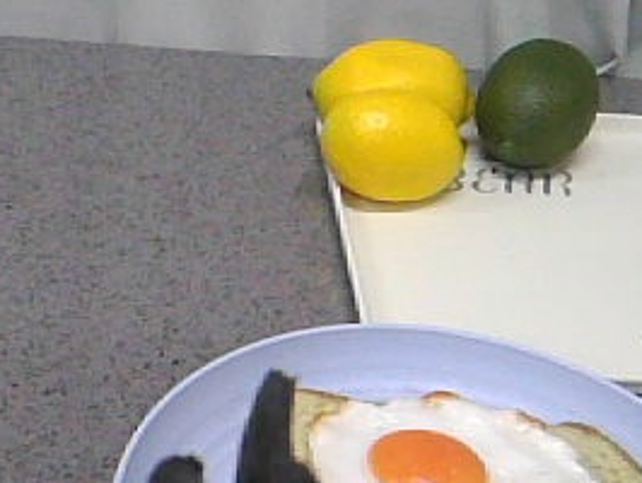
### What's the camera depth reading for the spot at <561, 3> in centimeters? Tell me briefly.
Looks like 81.2 cm.

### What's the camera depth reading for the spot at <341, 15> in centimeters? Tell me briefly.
Looks like 79.7 cm.

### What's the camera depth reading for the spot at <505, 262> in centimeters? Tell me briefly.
Looks like 59.5 cm.

